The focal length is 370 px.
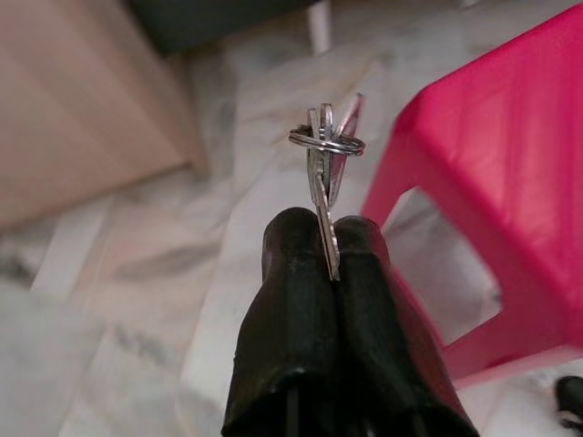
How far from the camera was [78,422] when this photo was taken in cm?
69.1

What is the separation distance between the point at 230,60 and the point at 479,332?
87.2 cm

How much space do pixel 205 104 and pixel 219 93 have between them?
0.152 ft

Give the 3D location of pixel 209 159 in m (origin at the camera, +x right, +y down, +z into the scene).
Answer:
(-0.204, -0.138, 0.869)

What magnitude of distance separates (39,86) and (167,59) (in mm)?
312

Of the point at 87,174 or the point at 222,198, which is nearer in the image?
the point at 87,174

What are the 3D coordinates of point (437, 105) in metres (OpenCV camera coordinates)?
(0.127, -0.102, 0.332)

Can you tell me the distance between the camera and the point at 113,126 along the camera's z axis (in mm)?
629

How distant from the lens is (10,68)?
1.585ft

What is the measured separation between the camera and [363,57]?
909 millimetres

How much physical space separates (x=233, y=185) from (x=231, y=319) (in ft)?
0.968

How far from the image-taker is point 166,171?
87.1 centimetres

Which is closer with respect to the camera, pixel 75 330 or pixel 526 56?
pixel 526 56

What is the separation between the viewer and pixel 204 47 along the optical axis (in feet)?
3.280

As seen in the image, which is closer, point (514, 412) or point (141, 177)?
point (514, 412)

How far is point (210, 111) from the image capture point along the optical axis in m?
0.916

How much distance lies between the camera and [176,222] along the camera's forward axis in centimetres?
82.3
